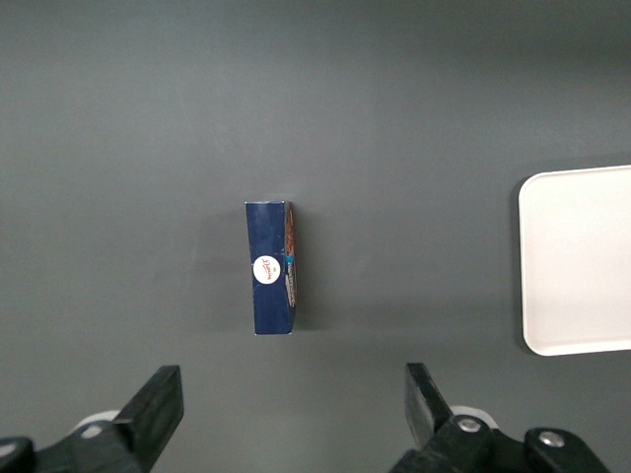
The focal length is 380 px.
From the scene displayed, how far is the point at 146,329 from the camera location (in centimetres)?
56.3

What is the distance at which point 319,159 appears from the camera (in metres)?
0.533

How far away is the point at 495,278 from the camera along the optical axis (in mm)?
555

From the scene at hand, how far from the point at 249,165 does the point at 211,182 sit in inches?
2.35

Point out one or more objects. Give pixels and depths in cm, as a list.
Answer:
- box (270, 268): 44.9 cm

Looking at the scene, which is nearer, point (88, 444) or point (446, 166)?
point (88, 444)

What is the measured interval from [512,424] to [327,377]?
0.292 meters

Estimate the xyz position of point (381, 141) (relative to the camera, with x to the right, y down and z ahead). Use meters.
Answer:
(0.087, -0.139, 0.530)

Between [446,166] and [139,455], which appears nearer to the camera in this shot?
[139,455]

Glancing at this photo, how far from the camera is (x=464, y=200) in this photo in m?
0.539

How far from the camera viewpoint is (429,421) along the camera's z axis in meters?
0.112

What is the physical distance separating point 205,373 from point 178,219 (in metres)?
0.235

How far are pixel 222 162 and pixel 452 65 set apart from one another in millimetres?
343

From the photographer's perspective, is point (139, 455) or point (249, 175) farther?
point (249, 175)

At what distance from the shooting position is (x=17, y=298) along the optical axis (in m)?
0.555

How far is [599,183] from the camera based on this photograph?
536 mm

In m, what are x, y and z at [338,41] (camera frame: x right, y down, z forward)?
(0.027, -0.271, 0.515)

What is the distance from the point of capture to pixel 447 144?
0.531 meters
